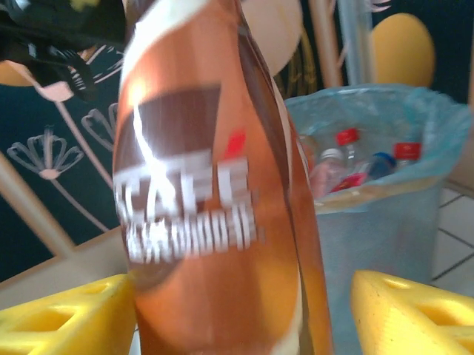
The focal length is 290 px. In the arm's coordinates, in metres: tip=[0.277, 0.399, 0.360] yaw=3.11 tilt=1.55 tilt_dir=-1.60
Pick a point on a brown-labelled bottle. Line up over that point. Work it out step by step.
Brown-labelled bottle: pixel (215, 200)
Where the gripper would land: (243, 288)
Gap right in the image ≈ 0.004 m
Gap up in the image ≈ -0.009 m (measured parallel to the ground, though from here the point appears above the landing spot)
Image right, in the arm's axes = (cos(yaw), sin(yaw)) = (cos(3.11), sin(3.11)) = (-1.000, 0.032)
Image up, in the arm's axes = (-sin(yaw), cos(yaw)) = (-0.032, -1.000)
Move = gap right · image right + gap up · image up = 0.004 · (-1.000, 0.032) + (-0.009) · (-0.032, -1.000) = (-0.004, 0.009) m
Goal = tip + move = (0.277, 0.399) + (-0.004, 0.009) = (0.273, 0.408) m
Distance to move = √((-0.004)² + 0.009²) = 0.010 m
Lined up before moving (within 0.02 m)? 0.010 < 0.02, so yes
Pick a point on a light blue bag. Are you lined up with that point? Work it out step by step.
Light blue bag: pixel (378, 225)
Where the gripper would land: (243, 288)
Gap right in the image ≈ 0.085 m
Gap up in the image ≈ 0.121 m
Image right, in the arm's axes = (cos(yaw), sin(yaw)) = (cos(3.11), sin(3.11)) = (-1.000, 0.032)
Image up, in the arm's axes = (-sin(yaw), cos(yaw)) = (-0.032, -1.000)
Move = gap right · image right + gap up · image up = 0.085 · (-1.000, 0.032) + 0.121 · (-0.032, -1.000) = (-0.089, -0.118) m
Goal = tip + move = (0.277, 0.399) + (-0.089, -0.118) = (0.188, 0.281) m
Distance to move = √((-0.089)² + (-0.118)²) = 0.148 m
Lined up (within 0.02 m)? 0.148 ≥ 0.02, so no
